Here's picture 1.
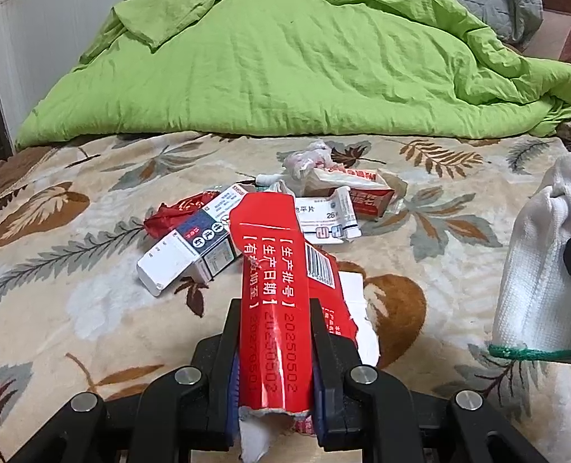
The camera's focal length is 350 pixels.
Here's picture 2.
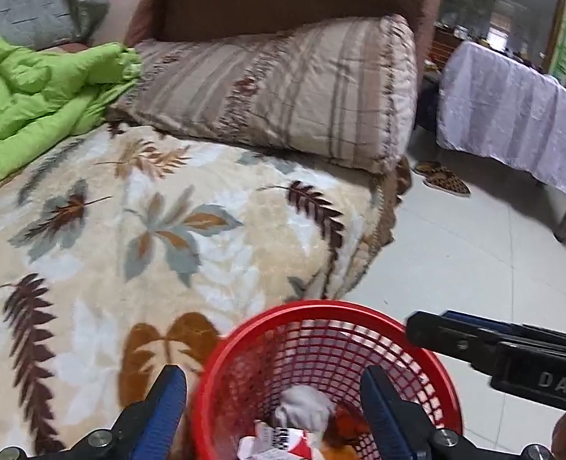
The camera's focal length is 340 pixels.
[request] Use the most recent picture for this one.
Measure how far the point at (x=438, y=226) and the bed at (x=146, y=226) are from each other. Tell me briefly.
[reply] 118.4 centimeters
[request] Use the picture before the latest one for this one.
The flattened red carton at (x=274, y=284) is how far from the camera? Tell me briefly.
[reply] The depth is 9.4 centimeters.
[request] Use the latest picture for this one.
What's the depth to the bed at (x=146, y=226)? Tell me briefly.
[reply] The bed at (x=146, y=226) sits about 36.2 centimeters away.
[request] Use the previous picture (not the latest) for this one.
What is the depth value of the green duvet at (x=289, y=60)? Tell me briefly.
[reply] Maybe 59.4 centimeters.
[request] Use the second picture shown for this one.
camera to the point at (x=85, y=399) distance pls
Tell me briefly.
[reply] Around 19.4 centimeters.
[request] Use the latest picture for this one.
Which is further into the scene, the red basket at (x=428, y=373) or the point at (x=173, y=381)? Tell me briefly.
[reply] The farther one is the red basket at (x=428, y=373).
